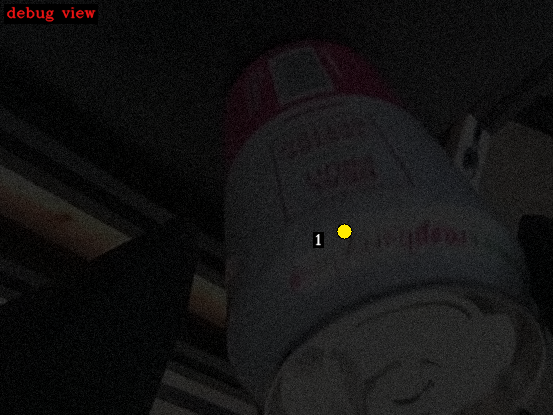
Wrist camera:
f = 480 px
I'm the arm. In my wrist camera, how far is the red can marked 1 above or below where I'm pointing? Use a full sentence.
In the gripper's frame, the red can marked 1's up/down displacement from the approach line is 13 mm up.
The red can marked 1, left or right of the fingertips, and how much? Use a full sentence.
To be in line with the red can marked 1, the fingertips should slide 4 mm to the left.
